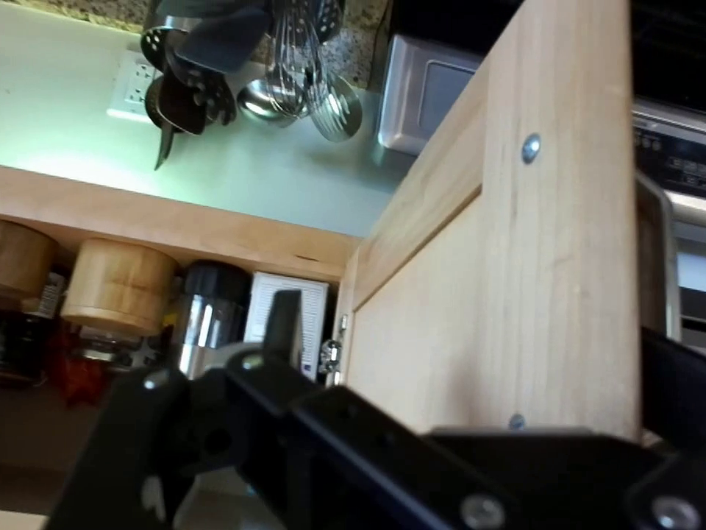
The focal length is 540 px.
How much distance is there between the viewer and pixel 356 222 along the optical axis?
2.749 feet

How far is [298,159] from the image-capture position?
84.5cm

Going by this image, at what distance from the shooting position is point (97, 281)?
472mm

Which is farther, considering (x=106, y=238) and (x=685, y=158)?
(x=685, y=158)

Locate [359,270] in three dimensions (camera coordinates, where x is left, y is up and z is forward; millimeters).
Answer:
(-5, -4, 422)

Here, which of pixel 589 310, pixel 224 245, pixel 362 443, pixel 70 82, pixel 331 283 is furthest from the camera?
pixel 70 82

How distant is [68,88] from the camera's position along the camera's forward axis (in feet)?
2.617

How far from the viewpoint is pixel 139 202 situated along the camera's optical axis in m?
0.463

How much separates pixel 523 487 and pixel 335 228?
0.754 metres

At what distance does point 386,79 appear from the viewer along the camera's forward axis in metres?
0.750

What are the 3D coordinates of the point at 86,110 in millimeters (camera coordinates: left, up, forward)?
(394, 229, 795)

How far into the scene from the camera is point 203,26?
1.984 ft

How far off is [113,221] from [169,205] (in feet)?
0.155

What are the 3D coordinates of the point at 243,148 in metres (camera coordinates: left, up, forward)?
(0.168, 0.180, 0.831)

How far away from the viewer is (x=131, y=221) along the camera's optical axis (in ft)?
1.506

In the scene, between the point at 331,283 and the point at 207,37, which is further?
the point at 207,37

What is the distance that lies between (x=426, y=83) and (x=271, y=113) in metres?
0.220

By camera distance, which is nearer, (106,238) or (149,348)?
(106,238)

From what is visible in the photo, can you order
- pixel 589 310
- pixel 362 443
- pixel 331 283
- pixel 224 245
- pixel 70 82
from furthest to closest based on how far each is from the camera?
pixel 70 82
pixel 331 283
pixel 224 245
pixel 589 310
pixel 362 443

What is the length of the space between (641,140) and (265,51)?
555 millimetres

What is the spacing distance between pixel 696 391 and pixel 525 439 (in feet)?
0.109

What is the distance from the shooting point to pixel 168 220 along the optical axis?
0.465 meters

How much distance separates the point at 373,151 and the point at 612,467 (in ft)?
2.309
